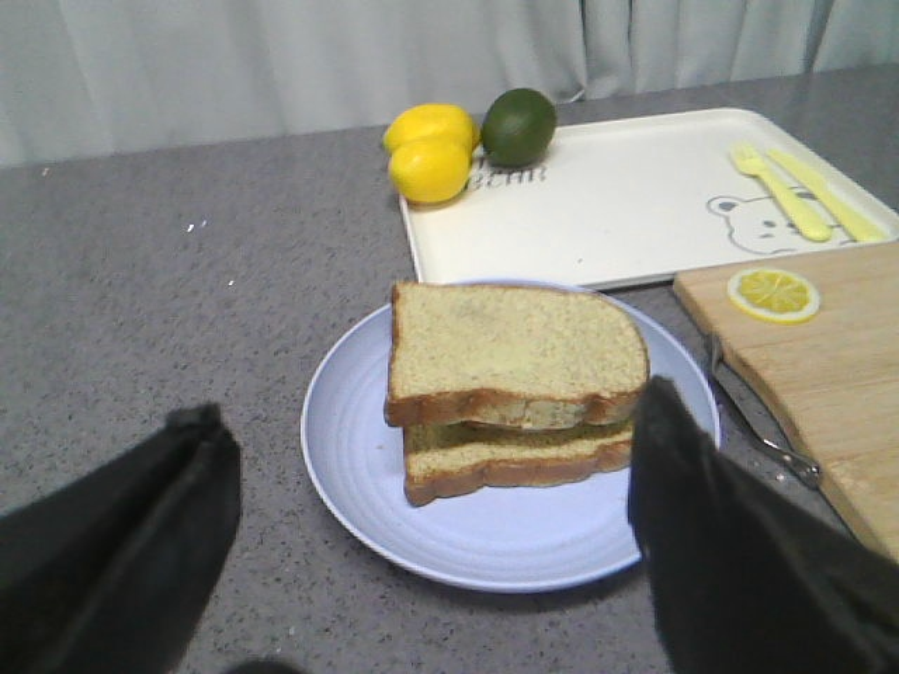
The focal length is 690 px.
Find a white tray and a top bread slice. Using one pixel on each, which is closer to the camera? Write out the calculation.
White tray: pixel (632, 202), depth ≈ 59.9 cm
Top bread slice: pixel (513, 357), depth ≈ 36.5 cm
Compare the depths: 36.5 < 59.9
Answer: top bread slice
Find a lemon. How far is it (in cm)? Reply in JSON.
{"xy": [776, 295], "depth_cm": 45.7}
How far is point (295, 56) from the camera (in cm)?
71.0
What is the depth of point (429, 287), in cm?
41.7
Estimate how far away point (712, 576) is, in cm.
8.6
